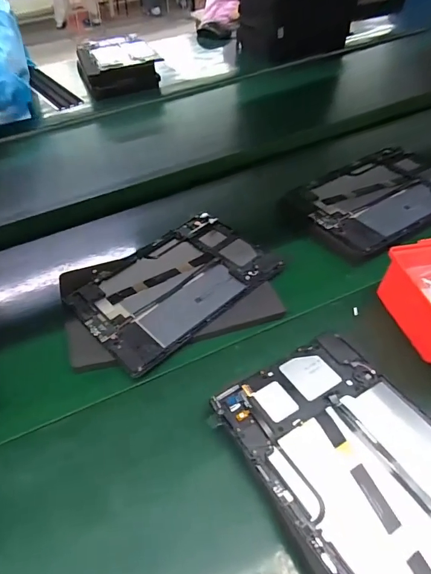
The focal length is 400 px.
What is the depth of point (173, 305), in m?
0.485
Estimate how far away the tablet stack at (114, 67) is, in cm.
96.1
